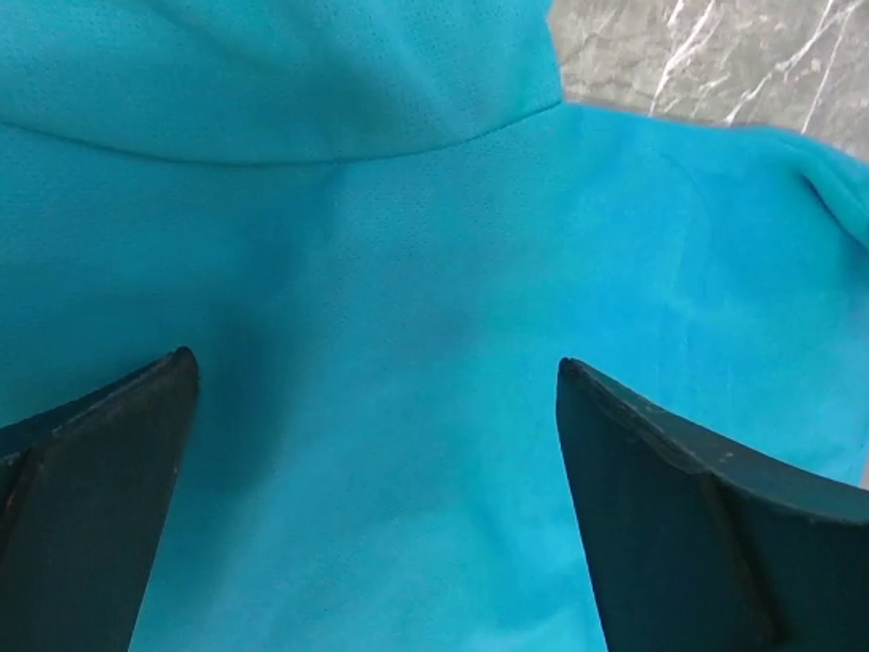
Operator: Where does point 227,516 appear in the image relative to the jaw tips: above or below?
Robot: below
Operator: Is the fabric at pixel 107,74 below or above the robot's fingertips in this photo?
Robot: above
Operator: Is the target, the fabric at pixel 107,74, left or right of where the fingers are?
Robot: left
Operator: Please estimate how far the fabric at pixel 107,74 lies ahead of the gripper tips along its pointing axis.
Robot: 3.1 centimetres
